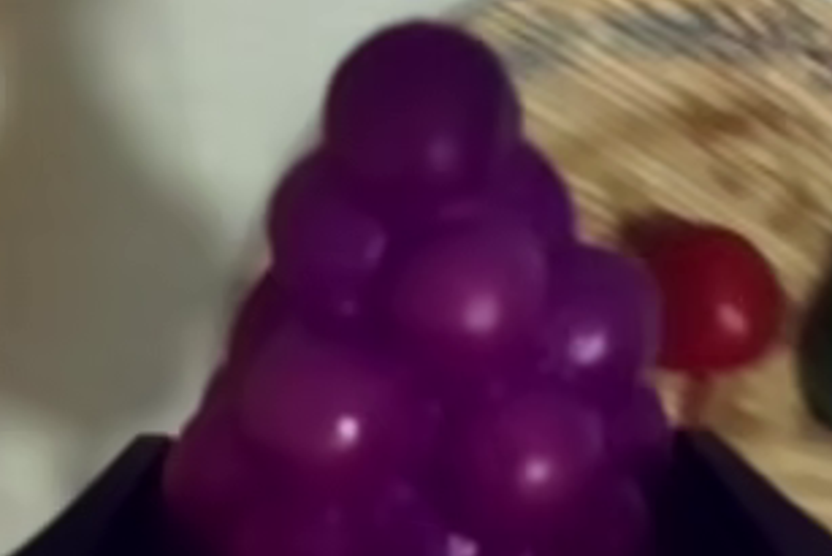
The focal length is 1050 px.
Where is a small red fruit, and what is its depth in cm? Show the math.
Pixel: (714, 278)
Edges: (704, 227), (730, 368)
Size in pixels = sqrt((730 - 704)^2 + (368 - 227)^2) = 143 px
True size ≈ 4.5 cm
Distance from the camera = focal length * true size / size in pixels = 1050 * 4.5 / 143 = 33.0 cm
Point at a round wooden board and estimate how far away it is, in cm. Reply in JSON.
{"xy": [733, 109], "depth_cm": 34.6}
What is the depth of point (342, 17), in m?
0.33
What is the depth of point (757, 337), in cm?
31.1
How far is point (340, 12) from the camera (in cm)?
32.8
